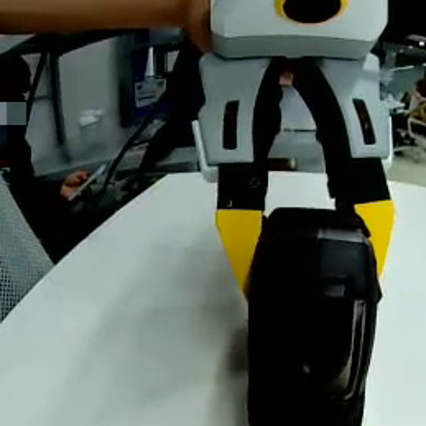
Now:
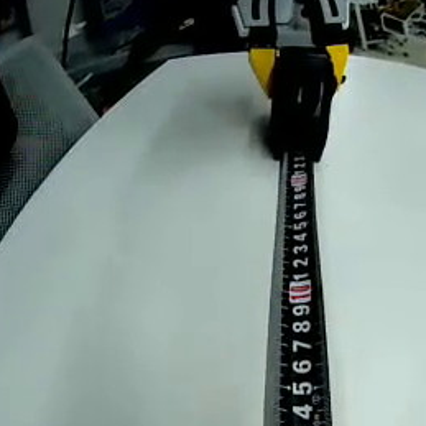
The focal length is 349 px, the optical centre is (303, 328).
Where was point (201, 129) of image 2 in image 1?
[155, 337]
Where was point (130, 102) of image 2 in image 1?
[92, 249]
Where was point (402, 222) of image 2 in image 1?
out of view
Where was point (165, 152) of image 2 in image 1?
[93, 385]
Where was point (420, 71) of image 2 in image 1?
out of view
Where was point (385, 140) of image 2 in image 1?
out of view
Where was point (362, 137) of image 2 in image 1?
[410, 371]
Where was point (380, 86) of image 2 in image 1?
out of view
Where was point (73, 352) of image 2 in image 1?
out of view
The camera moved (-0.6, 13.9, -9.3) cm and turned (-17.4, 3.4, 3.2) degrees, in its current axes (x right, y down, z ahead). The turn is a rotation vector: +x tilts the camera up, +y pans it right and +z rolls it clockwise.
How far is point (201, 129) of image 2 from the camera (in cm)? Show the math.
Same point in image 1: (155, 337)
Lens distortion: too large to triangulate
Depth ≈ 27.8 cm
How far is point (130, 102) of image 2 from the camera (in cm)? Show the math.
Same point in image 1: (92, 249)
Lens distortion: too large to triangulate
Depth ≈ 32.9 cm
